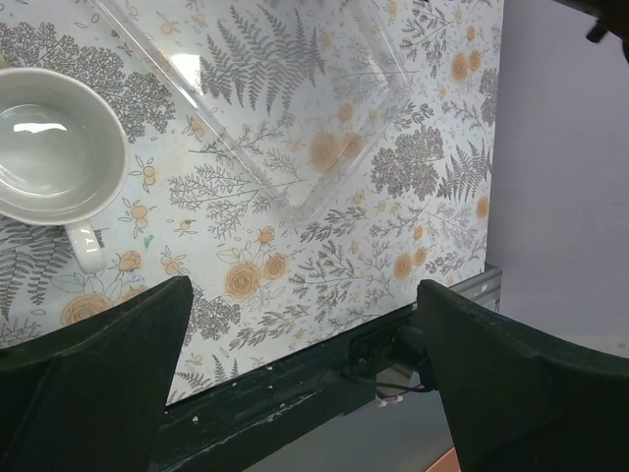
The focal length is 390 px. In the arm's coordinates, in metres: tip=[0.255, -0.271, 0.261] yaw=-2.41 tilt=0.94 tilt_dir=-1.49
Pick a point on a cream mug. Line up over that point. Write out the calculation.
Cream mug: at (64, 159)
Spot straight below the gripper: (130, 221)
Error right in the image ~ -0.045 m
Error up in the image ~ 0.053 m
Image right, in the arm's axes = (cos(yaw), sin(yaw)) = (cos(-2.41), sin(-2.41)) = (-0.744, -0.668)
Image up, in the arm's axes = (-sin(yaw), cos(yaw)) = (0.668, -0.744)
Move = error right * image right + error up * image up = -0.045 * (-0.744, -0.668) + 0.053 * (0.668, -0.744) = (0.069, -0.009) m
New position = tip + move = (0.255, -0.271) + (0.069, -0.009) = (0.324, -0.280) m
Length of the move = sqrt(0.069**2 + (-0.009)**2) = 0.070 m
Lined up to begin with (within 0.02 m)? 0.070 >= 0.02, so no
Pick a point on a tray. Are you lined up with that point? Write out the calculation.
Tray: at (298, 84)
Spot straight below the gripper: (130, 221)
Error right in the image ~ 0.174 m
Error up in the image ~ 0.134 m
Image right, in the arm's axes = (cos(yaw), sin(yaw)) = (cos(-2.41), sin(-2.41)) = (-0.744, -0.668)
Image up, in the arm's axes = (-sin(yaw), cos(yaw)) = (0.668, -0.744)
Move = error right * image right + error up * image up = 0.174 * (-0.744, -0.668) + 0.134 * (0.668, -0.744) = (-0.040, -0.216) m
New position = tip + move = (0.255, -0.271) + (-0.040, -0.216) = (0.215, -0.487) m
Length of the move = sqrt((-0.040)**2 + (-0.216)**2) = 0.220 m
Lined up (within 0.02 m)? 0.220 >= 0.02, so no
